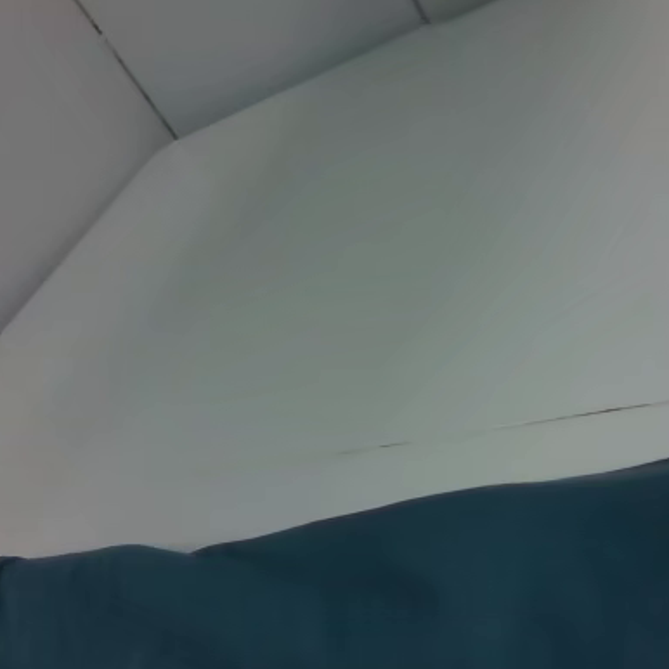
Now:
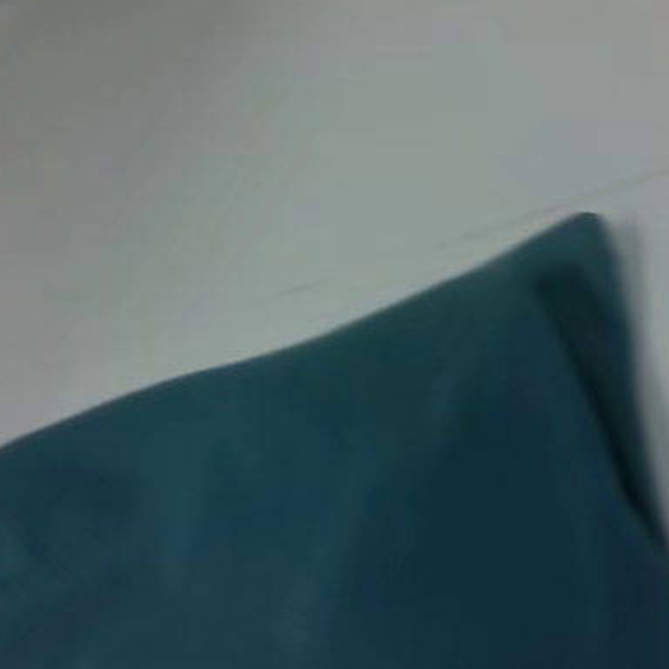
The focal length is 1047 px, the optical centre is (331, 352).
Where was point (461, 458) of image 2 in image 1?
out of view
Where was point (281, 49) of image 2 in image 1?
[596, 160]
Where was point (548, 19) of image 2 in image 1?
out of view
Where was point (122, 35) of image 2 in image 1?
[420, 133]
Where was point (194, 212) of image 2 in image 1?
[501, 316]
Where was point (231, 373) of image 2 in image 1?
[548, 491]
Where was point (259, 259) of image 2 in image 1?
[575, 373]
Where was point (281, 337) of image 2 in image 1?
[604, 460]
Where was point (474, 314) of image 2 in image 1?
out of view
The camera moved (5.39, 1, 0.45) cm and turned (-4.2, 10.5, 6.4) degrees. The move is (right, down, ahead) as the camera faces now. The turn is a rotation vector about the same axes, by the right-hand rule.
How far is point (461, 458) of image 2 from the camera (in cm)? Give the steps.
In image 1: out of view, so can't triangulate
Estimated depth ~ 33.4 cm
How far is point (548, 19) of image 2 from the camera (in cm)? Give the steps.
In image 1: out of view, so can't triangulate
Estimated depth ~ 48.7 cm
